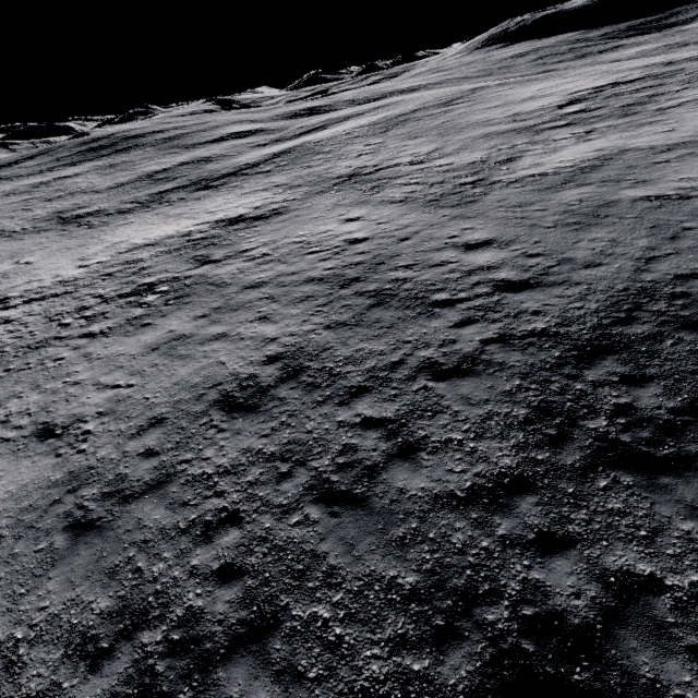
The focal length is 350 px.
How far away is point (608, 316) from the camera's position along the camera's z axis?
354 inches

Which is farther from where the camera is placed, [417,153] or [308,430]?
[417,153]

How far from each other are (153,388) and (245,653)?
316 inches

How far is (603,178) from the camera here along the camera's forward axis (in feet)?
47.6

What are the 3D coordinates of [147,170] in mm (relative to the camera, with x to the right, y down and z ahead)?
(-29261, -25930, 50750)

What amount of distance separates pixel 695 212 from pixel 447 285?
26.4 ft

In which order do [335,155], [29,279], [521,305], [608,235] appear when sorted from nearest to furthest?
1. [521,305]
2. [608,235]
3. [29,279]
4. [335,155]

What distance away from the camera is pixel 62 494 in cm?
865

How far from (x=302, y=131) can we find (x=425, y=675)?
64.7 metres

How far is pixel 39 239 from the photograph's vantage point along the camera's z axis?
3159cm

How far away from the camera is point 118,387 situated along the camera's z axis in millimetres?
11578

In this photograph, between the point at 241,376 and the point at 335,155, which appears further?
the point at 335,155

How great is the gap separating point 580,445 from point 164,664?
27.5ft

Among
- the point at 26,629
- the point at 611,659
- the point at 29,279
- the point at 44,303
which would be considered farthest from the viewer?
the point at 29,279

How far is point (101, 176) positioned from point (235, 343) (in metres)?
62.1

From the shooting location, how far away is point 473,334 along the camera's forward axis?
9789 millimetres

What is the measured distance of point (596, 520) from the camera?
235 inches

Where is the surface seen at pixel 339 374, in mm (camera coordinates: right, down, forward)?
(-260, 719, 9789)

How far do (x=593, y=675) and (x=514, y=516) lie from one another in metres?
2.13

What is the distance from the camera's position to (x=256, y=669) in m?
5.51

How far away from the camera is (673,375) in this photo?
7445 mm

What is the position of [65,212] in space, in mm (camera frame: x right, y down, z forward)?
(-31094, -15038, 38344)
